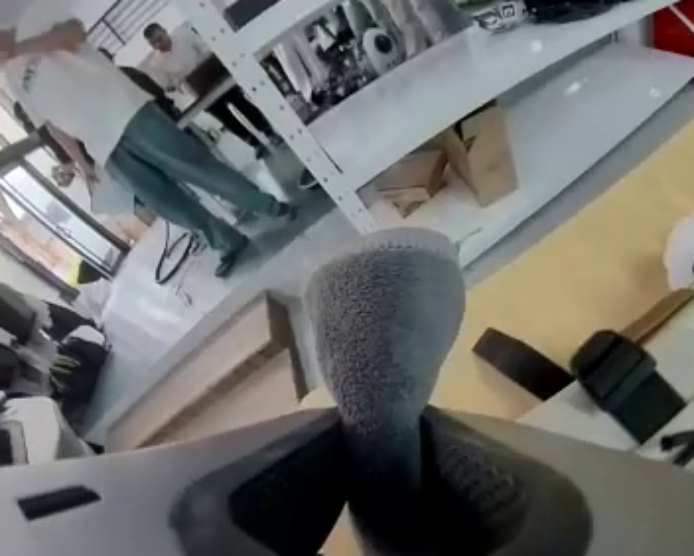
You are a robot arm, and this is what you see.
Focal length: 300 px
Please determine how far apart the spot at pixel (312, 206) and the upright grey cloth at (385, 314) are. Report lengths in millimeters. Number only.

1518

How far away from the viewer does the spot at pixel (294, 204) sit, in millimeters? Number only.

1689

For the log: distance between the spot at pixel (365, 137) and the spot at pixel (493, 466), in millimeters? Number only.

821

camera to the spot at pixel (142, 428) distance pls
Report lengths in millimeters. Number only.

1485

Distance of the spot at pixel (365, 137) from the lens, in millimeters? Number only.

762

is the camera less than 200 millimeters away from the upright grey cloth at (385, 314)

Yep.

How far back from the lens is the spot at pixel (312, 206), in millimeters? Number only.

1552

